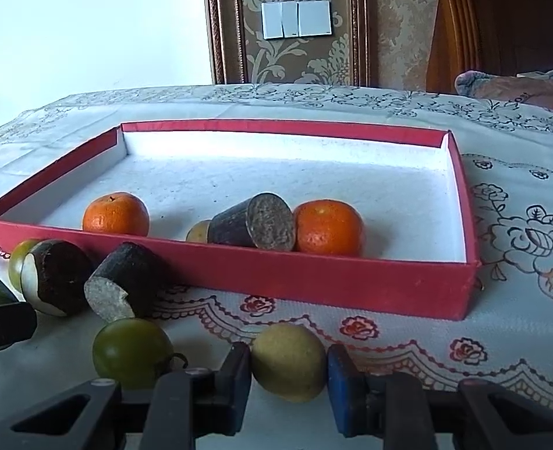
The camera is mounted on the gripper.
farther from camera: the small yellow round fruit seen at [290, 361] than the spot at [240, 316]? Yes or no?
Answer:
No.
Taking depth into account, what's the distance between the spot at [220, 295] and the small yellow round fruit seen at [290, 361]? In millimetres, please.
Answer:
103 millimetres.
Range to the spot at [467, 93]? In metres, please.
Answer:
1.062 metres.
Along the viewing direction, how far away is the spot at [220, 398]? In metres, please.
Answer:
0.093 metres.
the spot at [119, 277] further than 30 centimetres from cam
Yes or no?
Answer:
No.
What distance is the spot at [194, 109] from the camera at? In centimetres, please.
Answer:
56.9 centimetres.
